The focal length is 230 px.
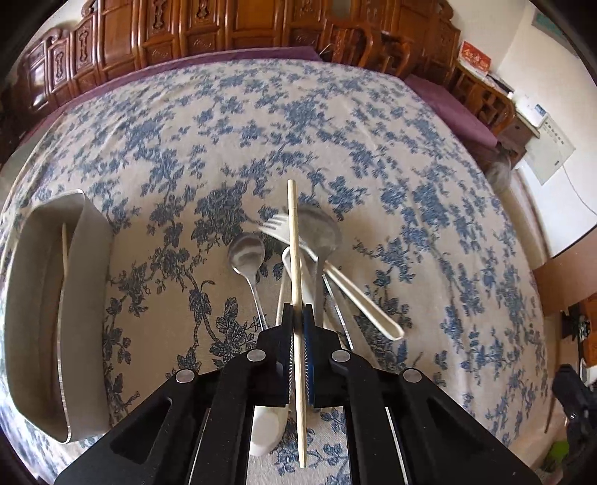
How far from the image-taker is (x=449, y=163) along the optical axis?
0.284 meters

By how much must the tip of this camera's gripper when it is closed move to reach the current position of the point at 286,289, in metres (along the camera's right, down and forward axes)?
(-0.009, -0.009, 0.038)

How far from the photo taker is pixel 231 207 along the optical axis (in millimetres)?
195

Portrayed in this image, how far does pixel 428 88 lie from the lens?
0.716 m

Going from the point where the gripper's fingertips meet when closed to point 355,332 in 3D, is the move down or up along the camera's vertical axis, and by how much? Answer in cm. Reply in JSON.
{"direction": "down", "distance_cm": 2.3}

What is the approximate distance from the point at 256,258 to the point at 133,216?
133 mm

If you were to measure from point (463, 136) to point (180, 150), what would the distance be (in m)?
0.943

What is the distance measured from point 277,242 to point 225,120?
19.4cm

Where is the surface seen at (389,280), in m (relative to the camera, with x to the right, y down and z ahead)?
(0.078, 0.022, 0.184)

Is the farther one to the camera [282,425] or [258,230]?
[258,230]

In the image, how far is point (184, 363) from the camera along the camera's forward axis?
5.36 inches

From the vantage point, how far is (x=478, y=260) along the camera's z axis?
0.687 feet

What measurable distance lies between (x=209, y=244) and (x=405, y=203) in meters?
0.200

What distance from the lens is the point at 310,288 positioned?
0.526ft

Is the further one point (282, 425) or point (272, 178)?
point (272, 178)

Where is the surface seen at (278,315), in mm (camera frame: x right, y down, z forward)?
(-14, 44, 160)

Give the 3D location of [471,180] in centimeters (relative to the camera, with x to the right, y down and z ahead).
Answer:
(28.0, -11.9, 27.9)

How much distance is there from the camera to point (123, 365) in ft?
0.407

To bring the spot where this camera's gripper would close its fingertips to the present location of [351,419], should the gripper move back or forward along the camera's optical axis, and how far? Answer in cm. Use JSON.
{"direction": "back", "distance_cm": 7.7}

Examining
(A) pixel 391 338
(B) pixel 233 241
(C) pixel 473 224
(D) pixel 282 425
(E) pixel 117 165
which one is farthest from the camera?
(C) pixel 473 224

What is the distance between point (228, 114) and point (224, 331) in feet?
0.893

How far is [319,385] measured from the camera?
0.068m

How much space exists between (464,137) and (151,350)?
1054 millimetres

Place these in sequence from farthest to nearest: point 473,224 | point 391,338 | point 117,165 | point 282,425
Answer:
1. point 473,224
2. point 117,165
3. point 391,338
4. point 282,425

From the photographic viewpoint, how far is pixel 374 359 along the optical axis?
15.1 centimetres

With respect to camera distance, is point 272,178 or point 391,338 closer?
point 391,338

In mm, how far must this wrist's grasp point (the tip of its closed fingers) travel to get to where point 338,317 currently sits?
48
